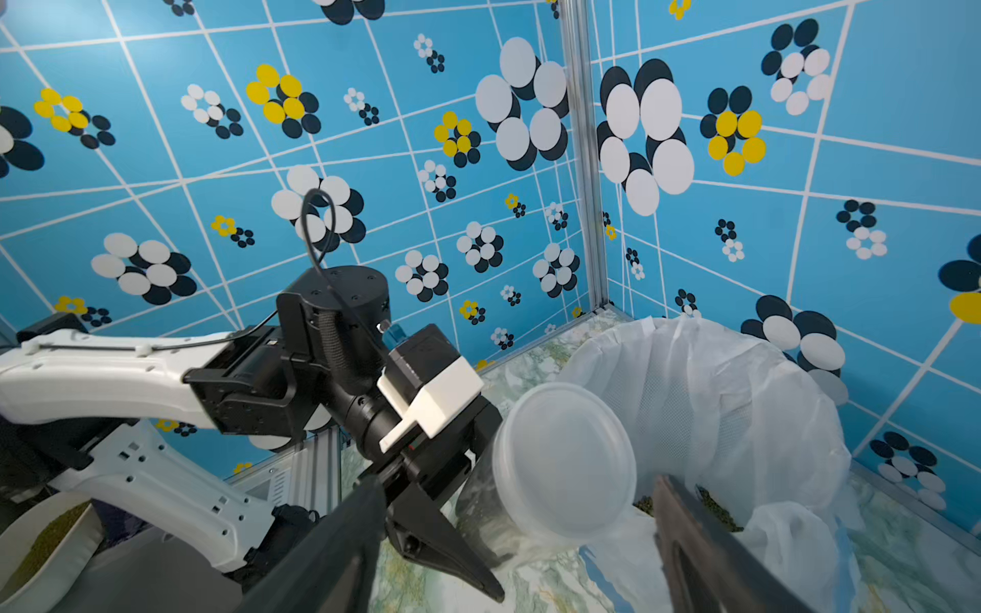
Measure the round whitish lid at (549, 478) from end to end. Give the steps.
True size ~ 5.5 cm
Edge pixels: (511, 517), (614, 414)
Size in pixels = sqrt((614 - 511)**2 + (517 - 414)**2) = 146 px
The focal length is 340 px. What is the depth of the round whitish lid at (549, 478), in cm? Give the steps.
Distance = focal length * true size / size in pixels = 340 * 5.5 / 146 = 12.8 cm
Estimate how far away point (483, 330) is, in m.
0.854
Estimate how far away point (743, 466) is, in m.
0.398
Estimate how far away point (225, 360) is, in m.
0.276
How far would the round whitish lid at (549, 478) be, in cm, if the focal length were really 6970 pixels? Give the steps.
Distance = focal length * true size / size in pixels = 6970 * 5.5 / 146 = 262.6 cm
